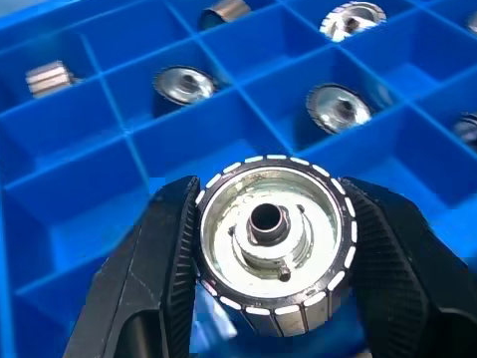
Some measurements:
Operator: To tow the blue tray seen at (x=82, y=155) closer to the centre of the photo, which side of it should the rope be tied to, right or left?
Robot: right
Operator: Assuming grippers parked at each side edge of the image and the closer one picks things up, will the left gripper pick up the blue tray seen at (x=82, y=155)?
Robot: yes
